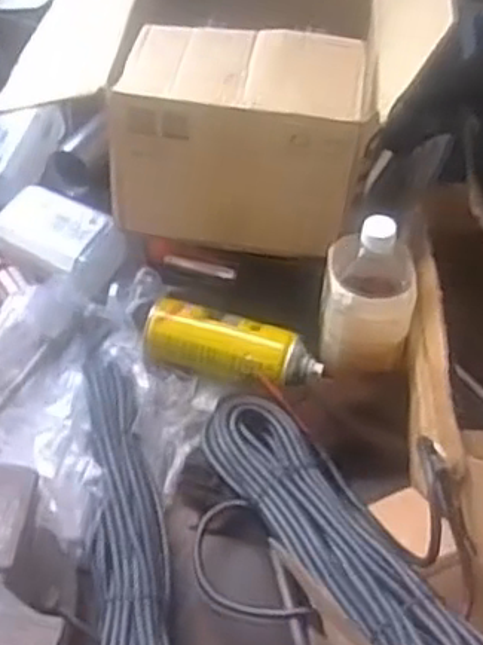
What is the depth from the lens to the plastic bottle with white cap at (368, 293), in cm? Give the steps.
Edge pixels: (374, 214), (368, 373)
Actual size across the view ≈ 15.5 cm
Size in pixels = √((374 - 368)² + (373 - 214)²) = 159 px
Focal length ≈ 870 px
Depth = focal length · actual size / size in pixels = 870 · 15.5 / 159 = 84.8 cm
